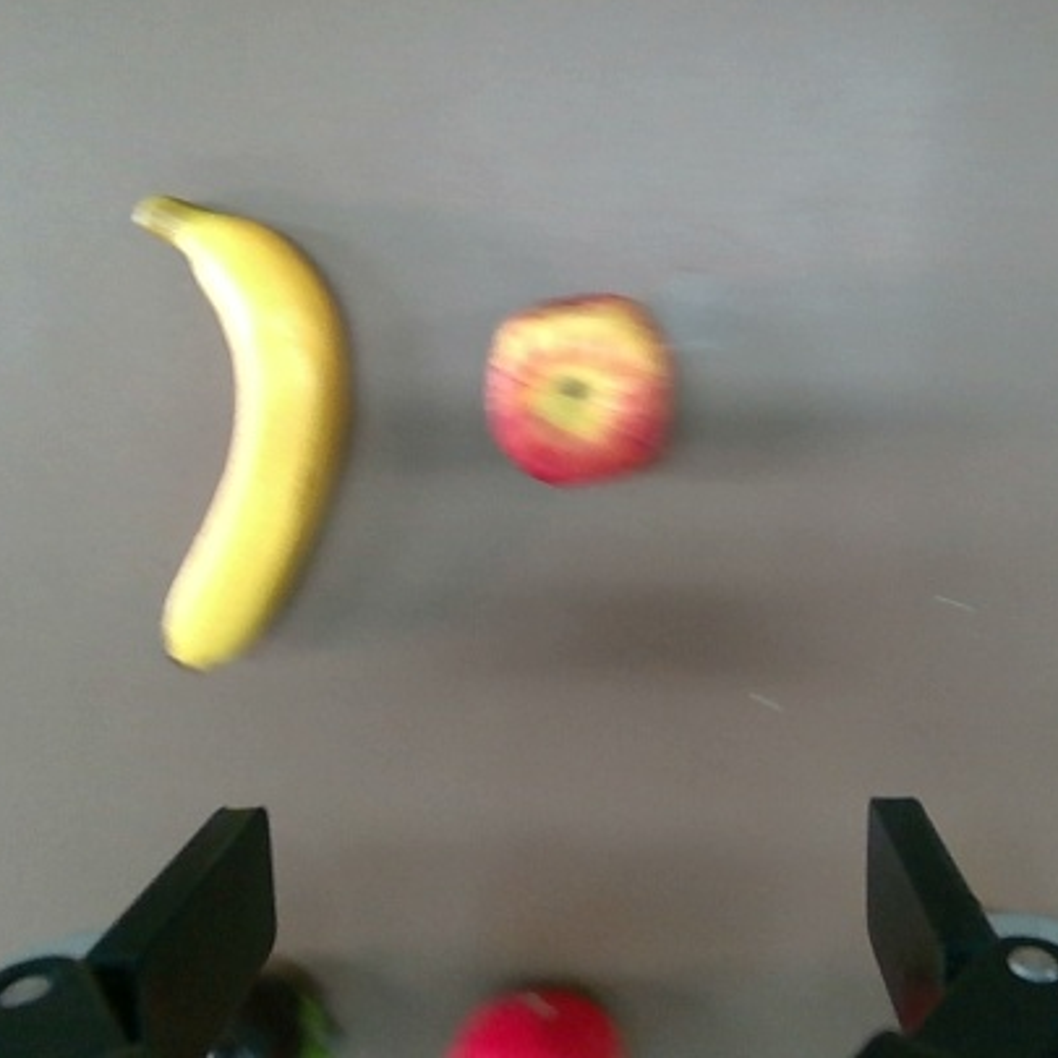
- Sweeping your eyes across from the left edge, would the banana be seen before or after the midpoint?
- before
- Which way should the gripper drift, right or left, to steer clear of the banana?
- right
